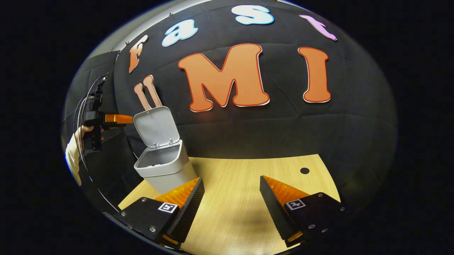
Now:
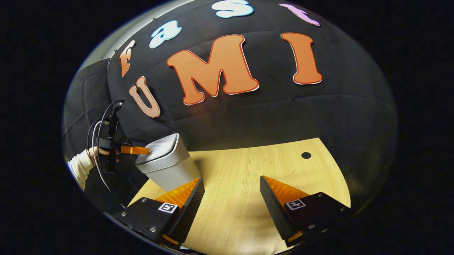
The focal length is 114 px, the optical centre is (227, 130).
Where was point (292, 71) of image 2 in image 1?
[303, 88]
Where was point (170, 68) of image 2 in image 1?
[181, 71]
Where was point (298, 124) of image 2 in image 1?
[301, 140]
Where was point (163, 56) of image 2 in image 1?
[175, 56]
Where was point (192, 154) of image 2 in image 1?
[192, 160]
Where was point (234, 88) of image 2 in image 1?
[244, 100]
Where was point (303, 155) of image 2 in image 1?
[301, 170]
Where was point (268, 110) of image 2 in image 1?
[274, 125]
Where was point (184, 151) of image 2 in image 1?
[186, 159]
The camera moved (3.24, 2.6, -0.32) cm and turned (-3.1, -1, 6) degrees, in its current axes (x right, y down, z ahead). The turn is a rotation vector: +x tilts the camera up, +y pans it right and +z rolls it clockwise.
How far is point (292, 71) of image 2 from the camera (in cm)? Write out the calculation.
Match in image 1: (303, 88)
Lens distortion: too large to triangulate
Depth by eye ≈ 35.4 cm
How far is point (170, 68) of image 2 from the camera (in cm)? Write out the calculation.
Match in image 1: (181, 71)
Lens distortion: too large to triangulate
Depth by eye ≈ 41.3 cm
